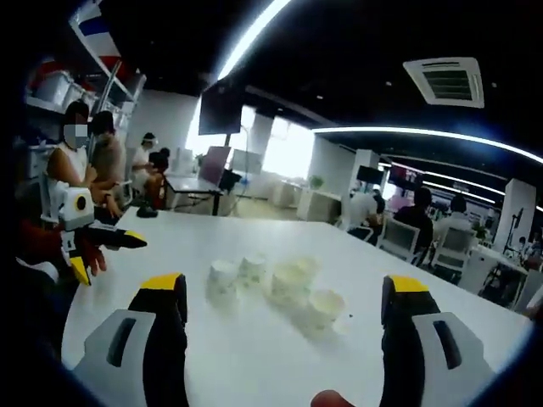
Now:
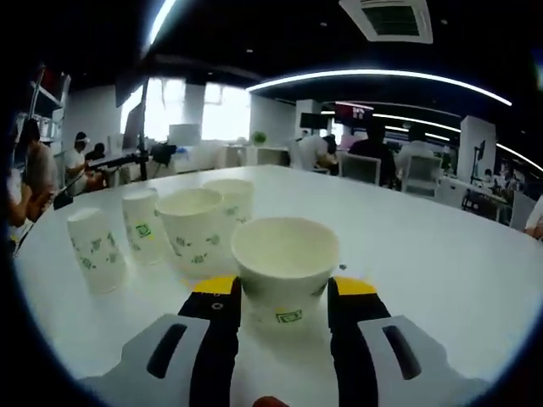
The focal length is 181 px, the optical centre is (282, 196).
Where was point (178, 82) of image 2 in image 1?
[249, 111]
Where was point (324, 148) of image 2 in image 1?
[373, 207]
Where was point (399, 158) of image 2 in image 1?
[437, 227]
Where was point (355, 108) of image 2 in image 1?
[408, 171]
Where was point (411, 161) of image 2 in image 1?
[448, 231]
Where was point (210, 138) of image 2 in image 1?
[270, 171]
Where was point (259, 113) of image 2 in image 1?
[320, 155]
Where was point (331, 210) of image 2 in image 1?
[358, 280]
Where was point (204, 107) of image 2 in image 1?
[269, 139]
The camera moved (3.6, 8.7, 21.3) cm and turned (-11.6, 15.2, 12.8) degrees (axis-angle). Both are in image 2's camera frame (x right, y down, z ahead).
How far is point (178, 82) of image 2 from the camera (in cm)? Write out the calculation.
Match in image 1: (249, 111)
Lens distortion: too large to triangulate
Depth ≈ 341.8 cm
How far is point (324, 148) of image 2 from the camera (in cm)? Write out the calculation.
Match in image 1: (373, 207)
Lens distortion: too large to triangulate
Depth ≈ 205.5 cm
